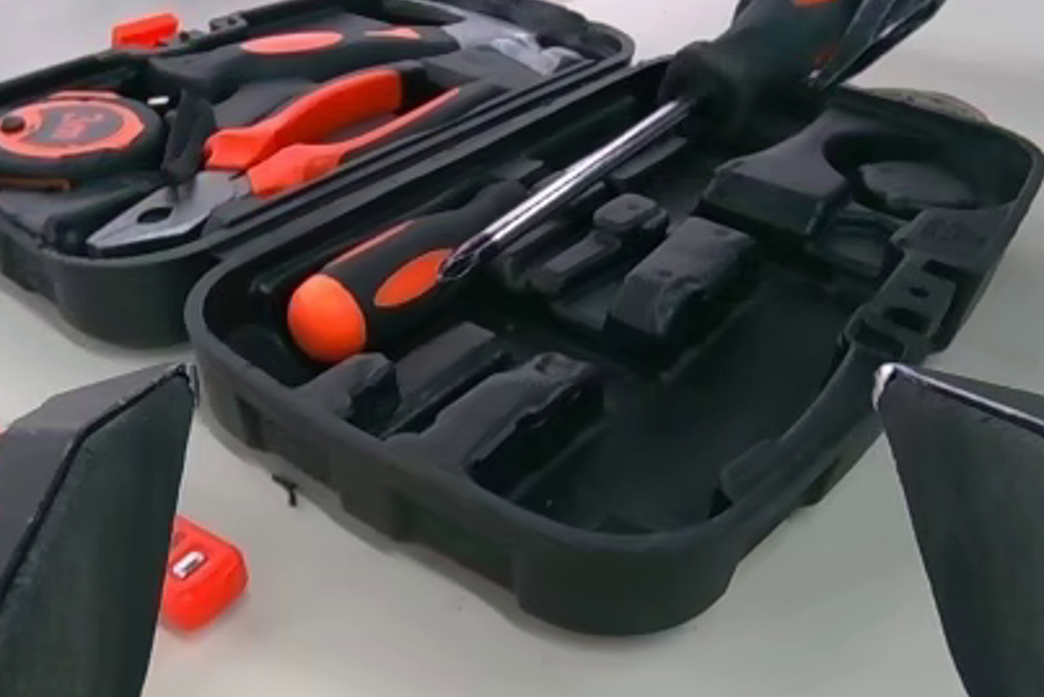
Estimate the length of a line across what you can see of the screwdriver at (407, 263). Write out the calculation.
True size ≈ 2.3 cm
Edges: (387, 231), (434, 305)
Size in the image = √((434 - 387)² + (305 - 231)²) = 88 px
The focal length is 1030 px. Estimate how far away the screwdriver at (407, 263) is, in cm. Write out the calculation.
Depth = focal length · true size / size in the image = 1030 · 2.3 / 88 = 26.9 cm
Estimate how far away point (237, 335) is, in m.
0.249
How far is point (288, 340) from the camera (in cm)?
25.6
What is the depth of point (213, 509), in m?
0.223
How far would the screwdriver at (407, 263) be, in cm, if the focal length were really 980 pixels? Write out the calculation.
Depth = focal length · true size / size in the image = 980 · 2.3 / 88 = 25.6 cm
